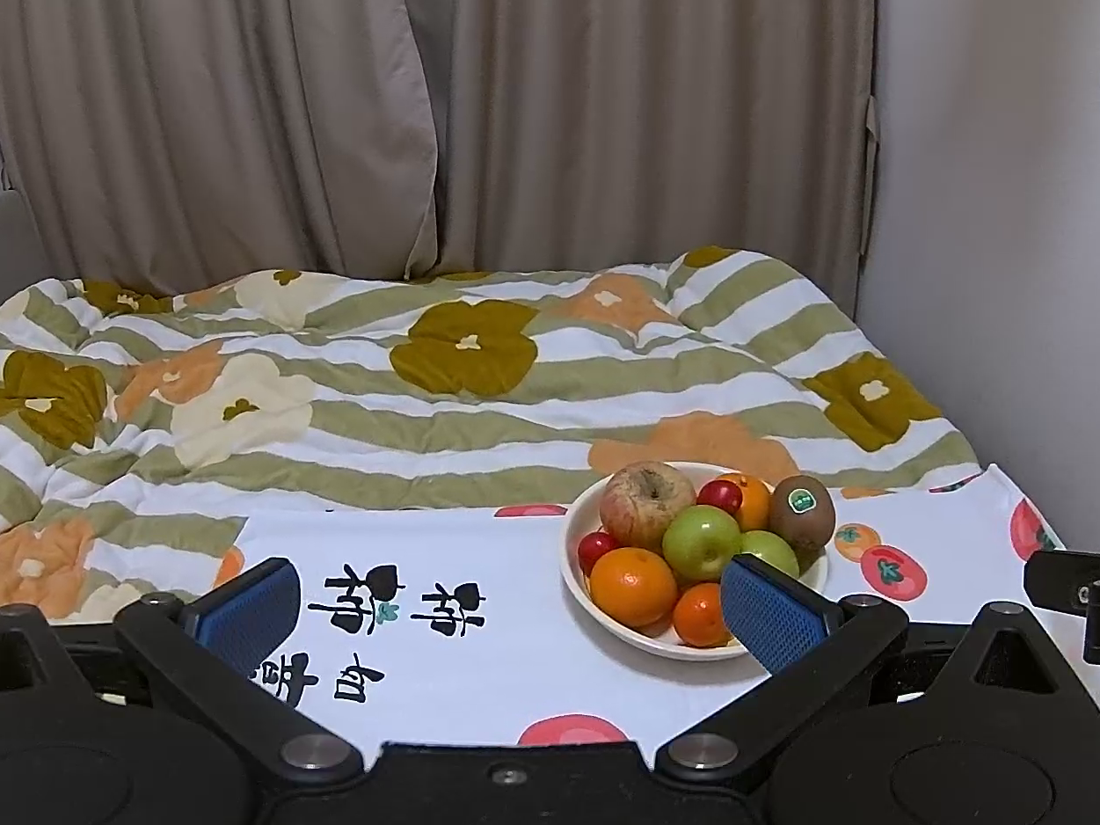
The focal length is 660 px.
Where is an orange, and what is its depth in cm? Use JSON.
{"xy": [633, 582], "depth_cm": 41.1}
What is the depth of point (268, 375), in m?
1.08
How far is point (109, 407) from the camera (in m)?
1.03
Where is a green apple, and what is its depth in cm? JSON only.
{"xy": [702, 539], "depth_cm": 40.8}
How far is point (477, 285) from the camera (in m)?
1.38
